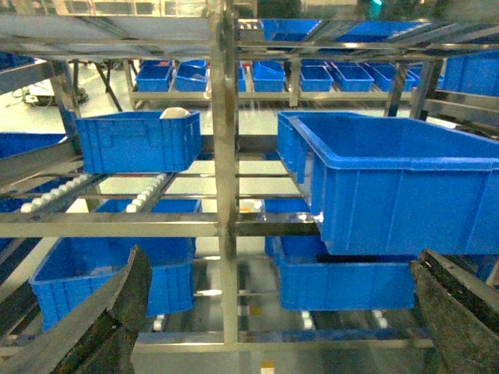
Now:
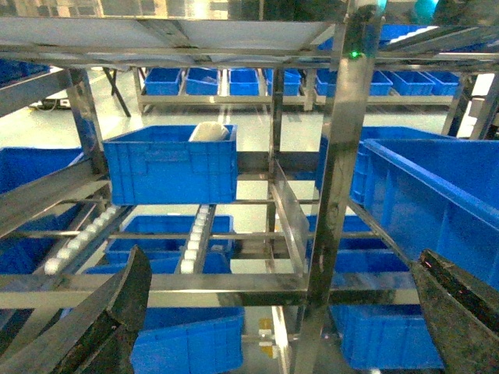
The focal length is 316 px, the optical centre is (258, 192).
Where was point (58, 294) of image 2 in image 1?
[29, 224]
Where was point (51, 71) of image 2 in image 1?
[36, 62]
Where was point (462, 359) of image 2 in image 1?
on the gripper
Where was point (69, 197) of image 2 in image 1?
[51, 170]
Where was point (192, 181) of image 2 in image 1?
[150, 152]
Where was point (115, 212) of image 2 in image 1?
[86, 178]
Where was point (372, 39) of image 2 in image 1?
[229, 28]
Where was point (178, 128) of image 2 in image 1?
[149, 114]
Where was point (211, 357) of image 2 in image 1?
[165, 298]
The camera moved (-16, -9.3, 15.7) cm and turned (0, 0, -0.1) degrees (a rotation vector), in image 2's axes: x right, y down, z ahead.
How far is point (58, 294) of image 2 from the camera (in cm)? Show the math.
Match in image 1: (29, 224)
Lens distortion: small
With the camera's turn undone = (29, 224) rotated by (0, 0, 0.1) degrees = (29, 224)
Shift in y = 224 − 294 = -70 px
Pixels from centre = 224 − 192 = 32 px
Depth = (focal length × move down − pixels from centre × move ahead) ÷ shift = (316 × (-9.3) − 32 × 15.7) ÷ (-70) = (-2938.8 − 502.4) ÷ (-70) = -3441.2 ÷ (-70) = 49.2 cm
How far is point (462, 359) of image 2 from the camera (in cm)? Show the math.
Match in image 1: it moves with the camera, so can't triangulate
Depth ≈ 8.1 cm
